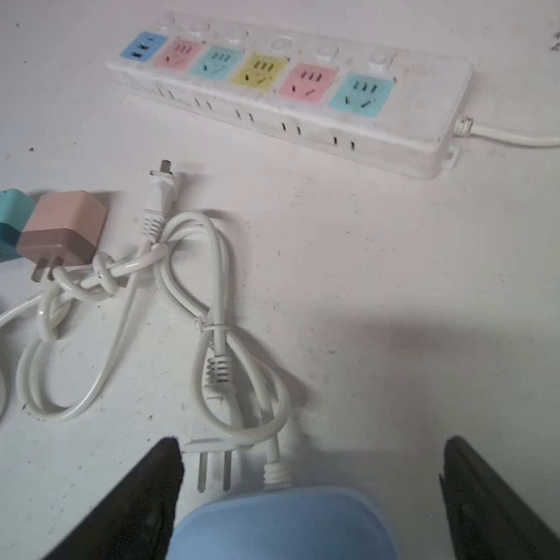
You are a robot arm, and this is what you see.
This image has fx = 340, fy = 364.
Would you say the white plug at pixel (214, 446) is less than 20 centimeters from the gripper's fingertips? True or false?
true
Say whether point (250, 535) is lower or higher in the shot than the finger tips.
In the shot, point (250, 535) appears lower than the finger tips.
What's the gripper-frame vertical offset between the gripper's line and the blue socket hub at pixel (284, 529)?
According to the wrist camera, the blue socket hub at pixel (284, 529) sits relative to the claw's center line at 6.2 centimeters down.
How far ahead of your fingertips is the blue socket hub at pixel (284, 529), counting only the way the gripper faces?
The remaining forward travel before the fingers are even with the blue socket hub at pixel (284, 529) is 1.3 centimeters.
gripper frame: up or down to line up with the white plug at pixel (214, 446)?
For pointing at the white plug at pixel (214, 446), the required vertical shift in the end effector's frame is down.
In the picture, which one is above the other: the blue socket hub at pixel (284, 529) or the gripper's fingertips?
In the picture, the gripper's fingertips are above the blue socket hub at pixel (284, 529).
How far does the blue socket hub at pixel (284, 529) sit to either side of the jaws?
The off-center distance of the blue socket hub at pixel (284, 529) from the gripper centerline is 0.9 centimeters left.
